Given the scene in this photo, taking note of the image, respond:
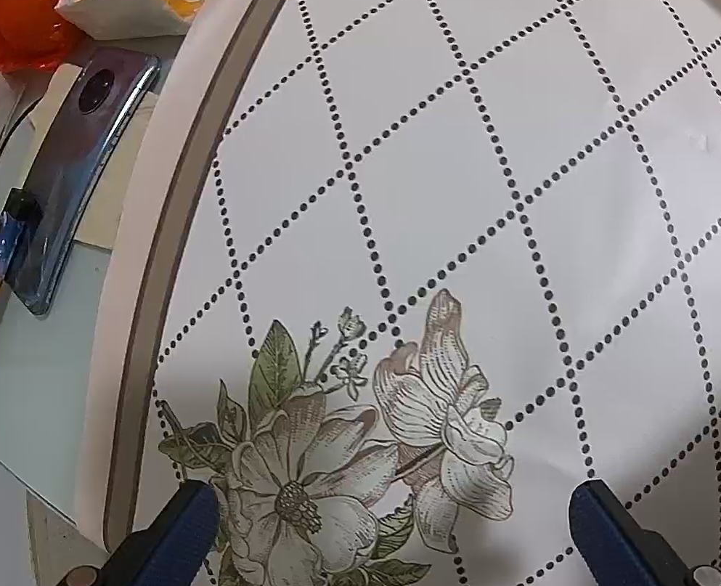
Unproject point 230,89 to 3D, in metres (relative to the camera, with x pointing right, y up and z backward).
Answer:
(-0.064, 0.100, -0.196)

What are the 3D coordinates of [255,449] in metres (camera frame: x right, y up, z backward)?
(-0.045, -0.064, -0.174)

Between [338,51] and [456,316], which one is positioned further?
[338,51]

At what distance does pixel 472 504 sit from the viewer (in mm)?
151

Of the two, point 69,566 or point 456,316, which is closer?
point 456,316

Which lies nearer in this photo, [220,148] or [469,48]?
[469,48]

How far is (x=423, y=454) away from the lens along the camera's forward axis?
15.7cm

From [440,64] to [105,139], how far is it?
0.176 meters

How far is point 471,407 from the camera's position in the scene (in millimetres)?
155

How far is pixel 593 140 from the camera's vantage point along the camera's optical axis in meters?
0.153

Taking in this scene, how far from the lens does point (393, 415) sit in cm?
16.0

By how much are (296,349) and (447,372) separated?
0.194ft

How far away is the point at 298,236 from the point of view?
7.02 inches

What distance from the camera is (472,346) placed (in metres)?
0.157

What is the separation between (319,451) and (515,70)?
6.95 inches

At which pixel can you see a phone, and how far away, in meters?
[77, 174], 0.211 meters

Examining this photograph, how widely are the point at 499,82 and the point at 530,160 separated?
3.8 cm

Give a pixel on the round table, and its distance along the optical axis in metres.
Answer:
(157,269), 0.195 metres

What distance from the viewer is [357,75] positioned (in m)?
0.180
